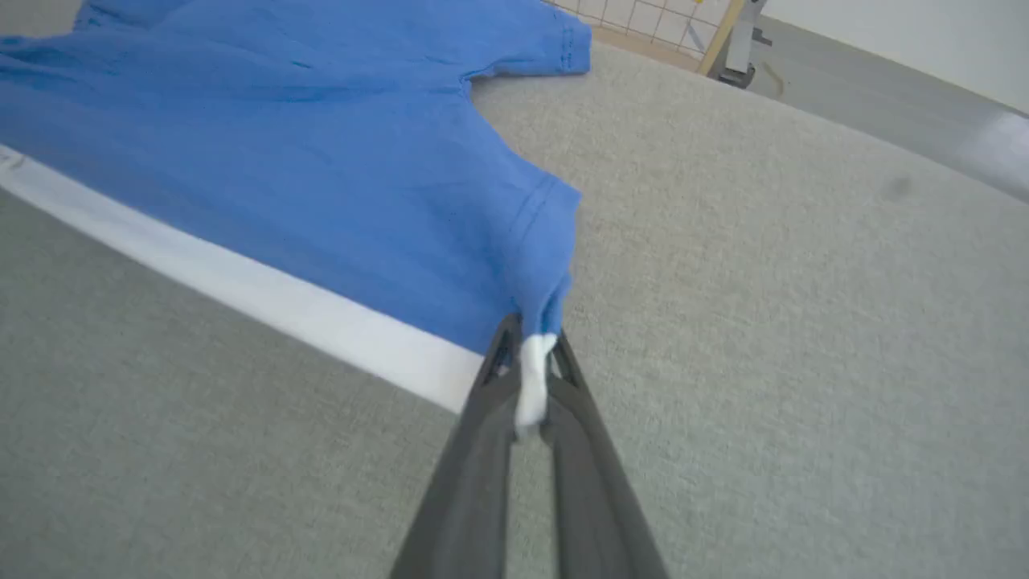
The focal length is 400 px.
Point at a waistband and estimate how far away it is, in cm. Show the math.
Position in the image: (281, 301)
Edge pixels: (220, 302), (241, 255)
Size in the image = sqrt((241 - 220)^2 + (302 - 255)^2) = 51 px
Real size ≈ 2.4 cm
Depth = focal length * real size / size in the image = 400 * 2.4 / 51 = 18.8 cm
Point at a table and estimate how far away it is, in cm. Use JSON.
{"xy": [764, 322], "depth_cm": 19.7}
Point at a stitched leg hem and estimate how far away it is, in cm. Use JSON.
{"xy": [567, 48], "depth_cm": 26.0}
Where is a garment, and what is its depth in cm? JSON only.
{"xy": [321, 162], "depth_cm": 20.8}
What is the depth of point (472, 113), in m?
0.223
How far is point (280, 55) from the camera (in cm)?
22.7
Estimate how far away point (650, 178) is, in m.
0.230
